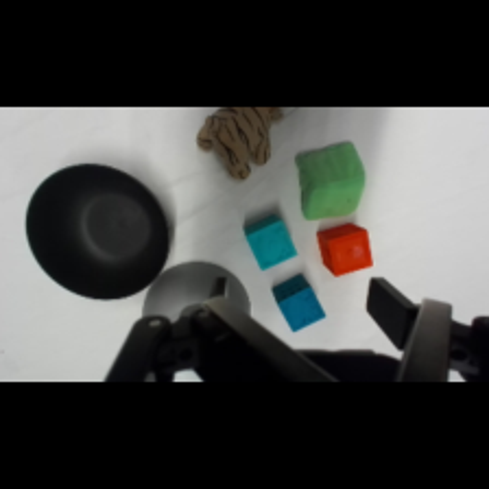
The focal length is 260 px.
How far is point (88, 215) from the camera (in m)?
0.384
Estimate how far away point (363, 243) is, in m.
0.373
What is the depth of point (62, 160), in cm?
36.6
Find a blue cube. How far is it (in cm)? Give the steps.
Location: (271, 241)
Endpoints: (254, 250), (287, 233)
Apparent span = √((287 − 254)² + (250 − 233)²) = 37 px
Physical span ≈ 5.1 cm
Depth = focal length × physical span / apparent span = 260 × 5.1 / 37 = 35.8 cm
